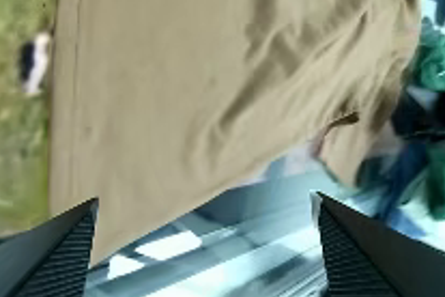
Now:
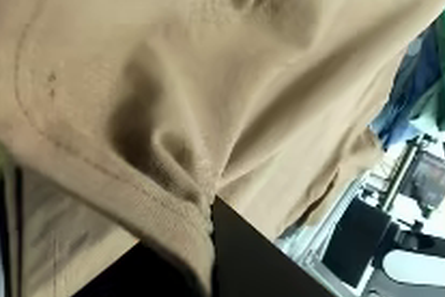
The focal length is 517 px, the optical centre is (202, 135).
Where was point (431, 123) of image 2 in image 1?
[421, 211]
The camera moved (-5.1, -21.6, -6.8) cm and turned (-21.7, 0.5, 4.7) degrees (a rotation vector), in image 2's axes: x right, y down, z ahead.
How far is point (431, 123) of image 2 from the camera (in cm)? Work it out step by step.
Match in image 1: (421, 211)
Lens distortion: small
Without the rotation = (421, 211) rotated by (21.7, -0.5, -4.7) degrees = (418, -6)
Disparity in y = -6 - 123 = -129 px
Pixels from centre = -6 - 135 = -141 px
Depth = (focal length * move down - pixels from centre * move ahead) / disparity = (517 * (-21.6) - (-141) * (-6.8)) / (-129) = (-11167.2 - 958.8) / (-129) = -12126 / (-129) = 94.0 cm
